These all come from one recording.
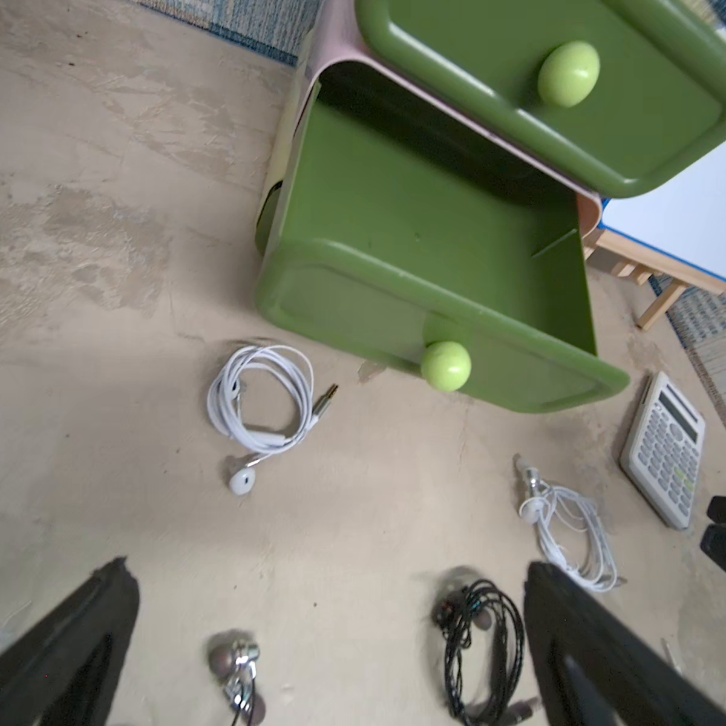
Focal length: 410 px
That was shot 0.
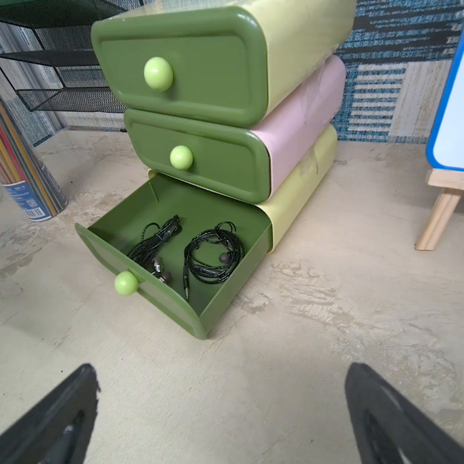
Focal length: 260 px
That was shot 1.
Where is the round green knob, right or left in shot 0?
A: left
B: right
B

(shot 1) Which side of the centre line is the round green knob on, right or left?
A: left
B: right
A

